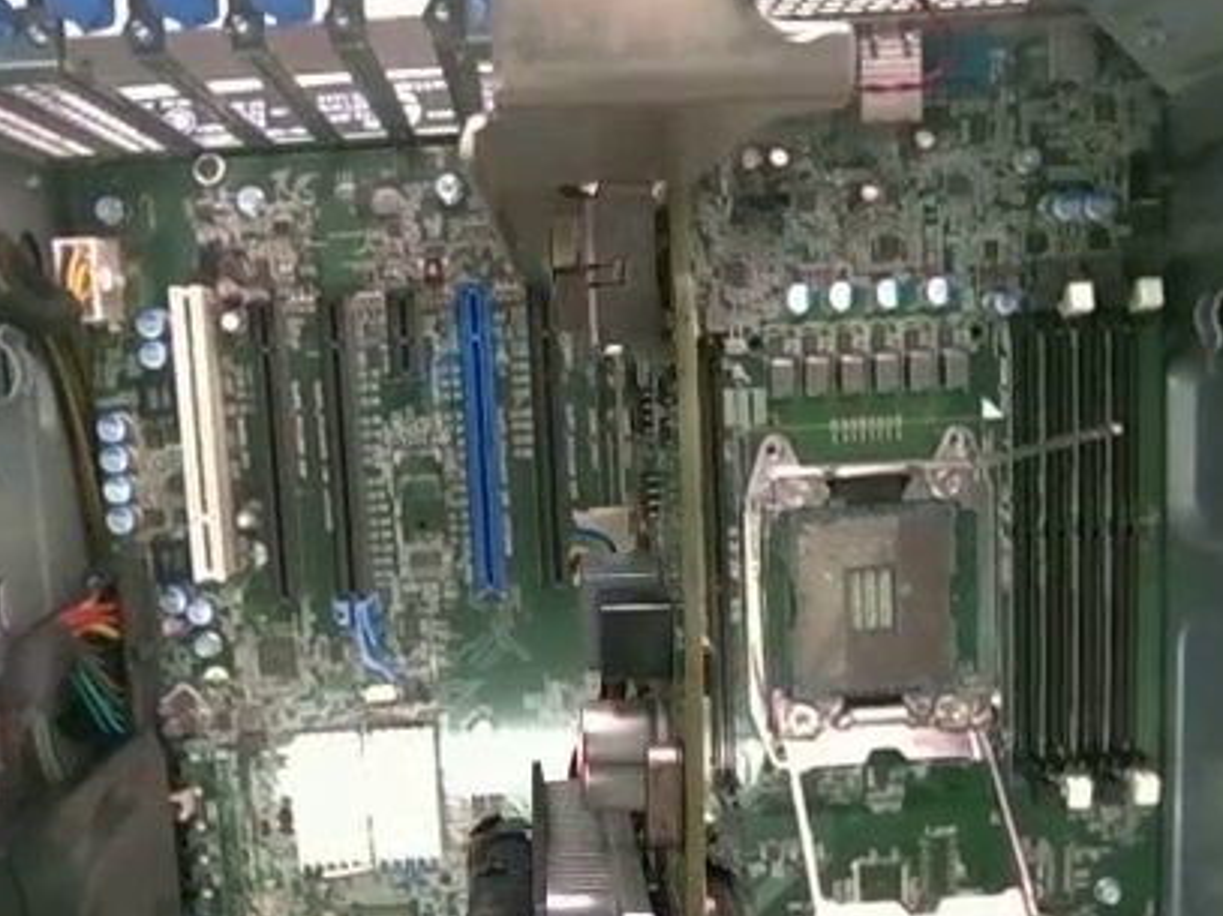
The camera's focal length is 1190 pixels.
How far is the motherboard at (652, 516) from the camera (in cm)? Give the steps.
True size ≈ 31.6 cm
Opposite edges: (110, 520), (1159, 514)
Size in the image = √((1159 - 110)² + (520 - 514)²) = 1049 px
Distance from the camera = focal length × true size / size in the image = 1190 × 31.6 / 1049 = 35.8 cm
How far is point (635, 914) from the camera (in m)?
0.11
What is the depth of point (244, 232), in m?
0.35
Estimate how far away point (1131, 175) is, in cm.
34.8
